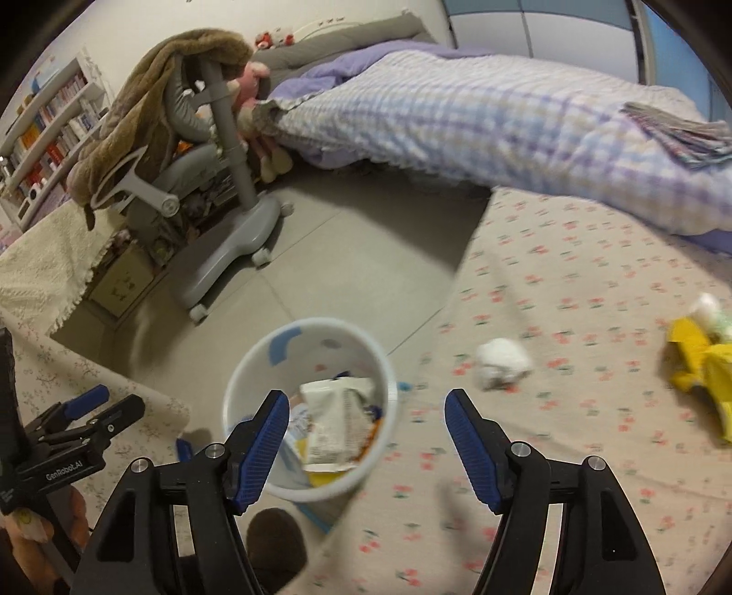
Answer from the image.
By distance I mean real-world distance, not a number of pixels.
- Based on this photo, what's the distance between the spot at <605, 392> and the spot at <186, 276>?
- 1.19 meters
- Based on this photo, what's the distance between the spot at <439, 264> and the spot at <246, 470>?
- 0.71 meters
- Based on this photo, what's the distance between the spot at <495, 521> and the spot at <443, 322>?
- 0.17 meters
